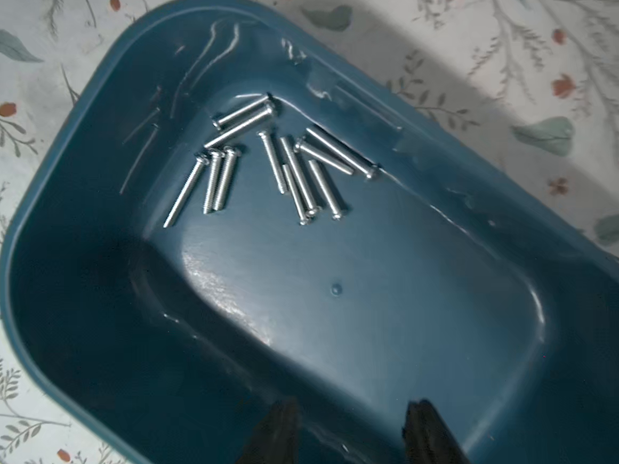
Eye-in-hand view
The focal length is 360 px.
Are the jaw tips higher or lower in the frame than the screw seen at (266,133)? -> Lower
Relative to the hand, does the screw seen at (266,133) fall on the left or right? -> Left
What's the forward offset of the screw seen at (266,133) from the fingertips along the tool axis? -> 12.7 centimeters
